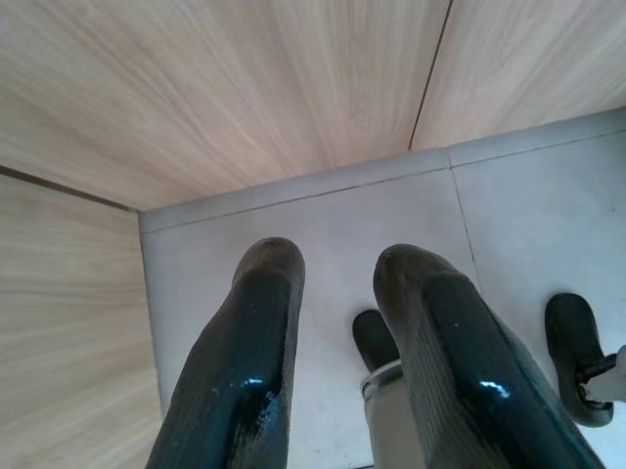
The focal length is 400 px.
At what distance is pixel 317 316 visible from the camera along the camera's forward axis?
0.671 m

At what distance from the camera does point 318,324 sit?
0.669 m

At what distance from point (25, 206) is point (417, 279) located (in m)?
0.538

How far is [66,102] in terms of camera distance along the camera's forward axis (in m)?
0.327

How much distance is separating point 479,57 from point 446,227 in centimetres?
33.3

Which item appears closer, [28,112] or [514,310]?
[28,112]

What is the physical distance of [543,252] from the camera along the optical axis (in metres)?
0.638

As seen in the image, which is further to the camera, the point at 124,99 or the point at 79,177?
the point at 79,177

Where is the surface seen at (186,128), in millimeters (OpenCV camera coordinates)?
(-137, -110, 415)

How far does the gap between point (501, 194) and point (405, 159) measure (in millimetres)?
170

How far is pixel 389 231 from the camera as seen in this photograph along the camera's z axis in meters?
0.675

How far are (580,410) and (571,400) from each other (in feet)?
0.055

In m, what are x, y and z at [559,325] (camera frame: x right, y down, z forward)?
(0.383, 0.147, 0.618)

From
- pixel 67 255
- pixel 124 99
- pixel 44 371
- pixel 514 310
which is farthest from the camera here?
pixel 514 310

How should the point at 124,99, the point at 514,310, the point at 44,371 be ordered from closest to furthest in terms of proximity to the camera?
the point at 124,99 < the point at 44,371 < the point at 514,310

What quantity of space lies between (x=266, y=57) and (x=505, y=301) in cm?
53.4

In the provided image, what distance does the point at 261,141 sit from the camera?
0.492 metres

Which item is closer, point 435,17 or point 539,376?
point 539,376

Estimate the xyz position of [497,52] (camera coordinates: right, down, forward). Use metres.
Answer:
(0.173, -0.173, 0.376)

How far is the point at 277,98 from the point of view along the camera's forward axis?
38.8 cm

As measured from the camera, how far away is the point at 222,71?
1.074 feet

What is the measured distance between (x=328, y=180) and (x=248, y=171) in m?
0.157

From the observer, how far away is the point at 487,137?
0.672m
